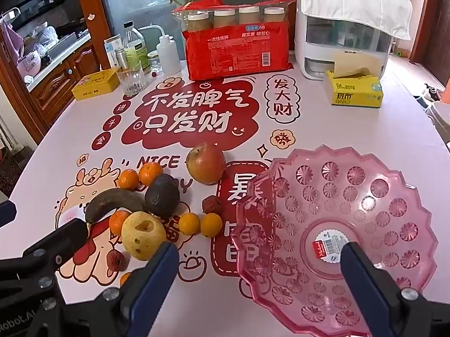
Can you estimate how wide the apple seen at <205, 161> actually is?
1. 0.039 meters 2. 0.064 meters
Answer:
2. 0.064 meters
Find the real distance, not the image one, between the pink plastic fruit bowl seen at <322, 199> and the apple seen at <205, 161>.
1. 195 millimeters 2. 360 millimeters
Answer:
1. 195 millimeters
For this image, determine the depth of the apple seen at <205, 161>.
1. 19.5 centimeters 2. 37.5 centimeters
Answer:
2. 37.5 centimeters
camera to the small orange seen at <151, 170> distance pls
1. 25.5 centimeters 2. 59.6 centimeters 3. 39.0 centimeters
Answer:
3. 39.0 centimeters
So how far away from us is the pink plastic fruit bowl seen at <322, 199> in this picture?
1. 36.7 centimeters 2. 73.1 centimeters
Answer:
1. 36.7 centimeters
